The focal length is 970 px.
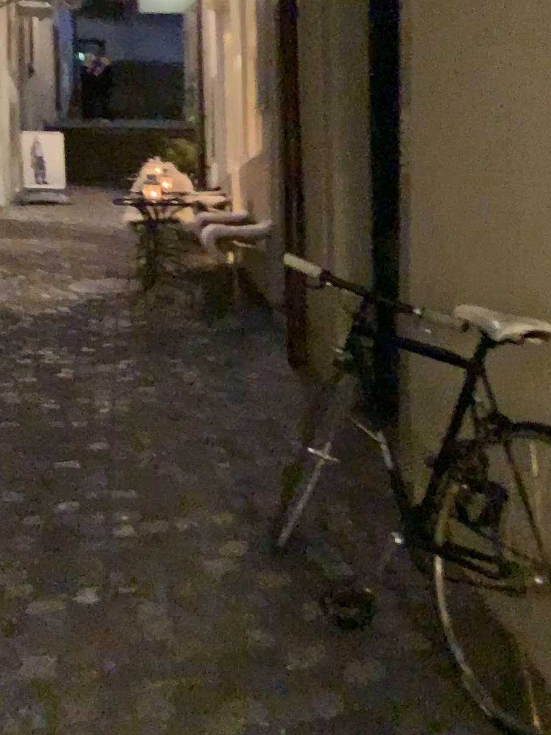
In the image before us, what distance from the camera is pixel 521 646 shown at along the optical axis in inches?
90.8

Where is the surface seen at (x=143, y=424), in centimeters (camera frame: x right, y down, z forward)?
(-57, 25, 424)

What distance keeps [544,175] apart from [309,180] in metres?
2.51

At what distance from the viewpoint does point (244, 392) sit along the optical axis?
4736 mm

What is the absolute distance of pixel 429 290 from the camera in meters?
3.13

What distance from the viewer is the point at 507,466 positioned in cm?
229

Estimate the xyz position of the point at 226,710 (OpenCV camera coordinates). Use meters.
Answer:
(-0.11, 0.77, 2.19)

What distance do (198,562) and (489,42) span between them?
5.54 ft

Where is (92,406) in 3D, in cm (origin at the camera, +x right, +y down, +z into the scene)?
(-84, 18, 449)

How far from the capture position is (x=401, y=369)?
11.6 feet

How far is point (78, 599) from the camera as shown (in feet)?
8.87

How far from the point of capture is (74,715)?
2182 millimetres

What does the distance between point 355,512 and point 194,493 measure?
0.60m

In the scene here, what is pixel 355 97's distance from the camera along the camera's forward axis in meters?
4.38

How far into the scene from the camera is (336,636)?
247cm

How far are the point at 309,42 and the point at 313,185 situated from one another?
64 cm
